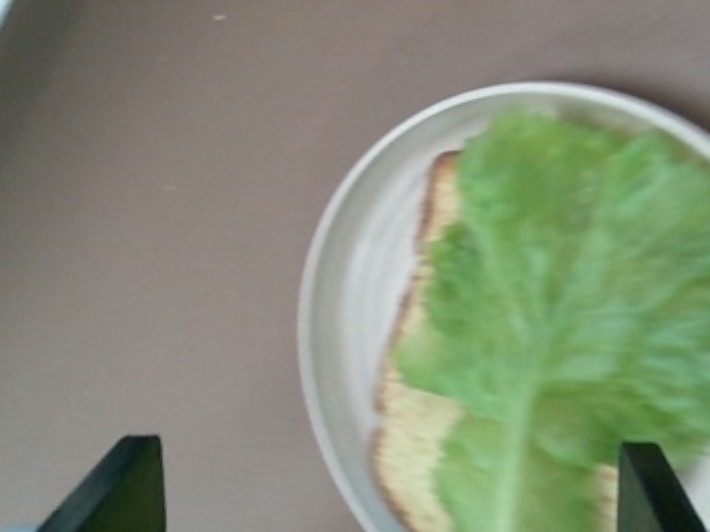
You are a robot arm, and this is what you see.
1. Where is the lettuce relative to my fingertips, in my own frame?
Estimate: 6.1 centimeters right, 1.4 centimeters up and 6.8 centimeters forward.
